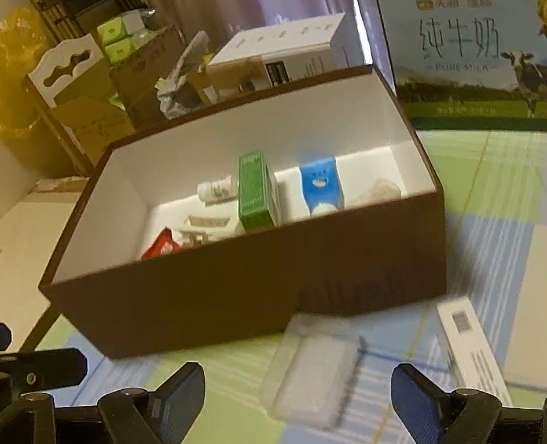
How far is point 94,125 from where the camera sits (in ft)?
4.032

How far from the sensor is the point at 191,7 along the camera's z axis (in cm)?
168.6

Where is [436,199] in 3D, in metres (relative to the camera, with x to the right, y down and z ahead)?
(0.110, -0.017, 0.279)

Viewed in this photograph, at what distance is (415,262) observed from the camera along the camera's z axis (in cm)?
31.9

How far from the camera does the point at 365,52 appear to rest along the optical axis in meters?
1.466

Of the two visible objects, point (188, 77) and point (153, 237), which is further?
point (188, 77)

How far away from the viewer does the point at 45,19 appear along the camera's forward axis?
4.739 feet

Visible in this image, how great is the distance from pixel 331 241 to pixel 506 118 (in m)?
0.334

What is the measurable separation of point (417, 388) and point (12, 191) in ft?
6.049

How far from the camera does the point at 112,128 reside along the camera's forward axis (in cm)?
121.8

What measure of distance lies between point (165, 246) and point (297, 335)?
19.0 centimetres

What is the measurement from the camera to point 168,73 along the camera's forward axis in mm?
1331

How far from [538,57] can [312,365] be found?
41.6 cm

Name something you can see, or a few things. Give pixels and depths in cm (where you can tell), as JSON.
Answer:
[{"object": "white carton", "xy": [470, 354], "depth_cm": 26.2}, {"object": "clear case", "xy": [314, 372]}]

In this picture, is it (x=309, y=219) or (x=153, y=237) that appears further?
(x=153, y=237)

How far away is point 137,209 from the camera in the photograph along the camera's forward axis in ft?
1.843

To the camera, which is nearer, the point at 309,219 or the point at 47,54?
the point at 309,219

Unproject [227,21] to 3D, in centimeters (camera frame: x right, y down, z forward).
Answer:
(-20.0, -84.4, 167.4)
